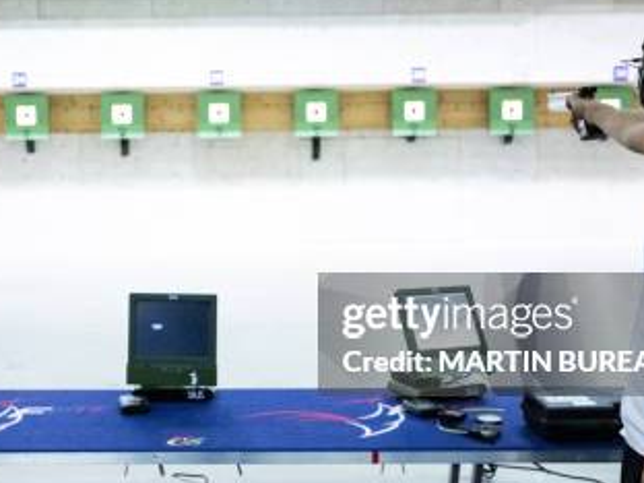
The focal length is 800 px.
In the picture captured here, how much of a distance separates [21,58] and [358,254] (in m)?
3.41

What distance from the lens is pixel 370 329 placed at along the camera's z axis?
18.1 feet

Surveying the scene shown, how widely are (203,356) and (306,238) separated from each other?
192 inches

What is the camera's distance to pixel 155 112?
713 centimetres

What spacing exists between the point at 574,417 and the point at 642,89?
99 cm

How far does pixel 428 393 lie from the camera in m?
2.62

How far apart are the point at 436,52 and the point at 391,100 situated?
612mm

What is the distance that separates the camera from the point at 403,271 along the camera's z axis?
685cm

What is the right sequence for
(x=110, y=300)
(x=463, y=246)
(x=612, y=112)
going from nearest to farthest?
1. (x=612, y=112)
2. (x=110, y=300)
3. (x=463, y=246)

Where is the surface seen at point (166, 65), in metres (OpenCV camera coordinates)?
(-1.32, -1.50, 6.64)

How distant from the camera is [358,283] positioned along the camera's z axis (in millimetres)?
6964

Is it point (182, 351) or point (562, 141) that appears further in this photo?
point (562, 141)

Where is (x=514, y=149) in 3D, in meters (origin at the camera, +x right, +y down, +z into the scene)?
(1.73, -0.85, 7.60)

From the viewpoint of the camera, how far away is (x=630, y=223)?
784cm

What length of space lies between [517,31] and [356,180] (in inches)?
73.3

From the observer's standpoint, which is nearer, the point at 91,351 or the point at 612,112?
the point at 612,112

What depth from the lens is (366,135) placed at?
24.3 feet

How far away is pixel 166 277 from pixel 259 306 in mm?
961

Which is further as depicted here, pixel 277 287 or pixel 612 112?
pixel 277 287

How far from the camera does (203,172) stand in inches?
287

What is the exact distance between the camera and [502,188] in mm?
7630

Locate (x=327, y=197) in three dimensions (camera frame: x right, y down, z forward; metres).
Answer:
(0.03, -0.41, 7.43)

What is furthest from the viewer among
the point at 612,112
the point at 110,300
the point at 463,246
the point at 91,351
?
the point at 463,246
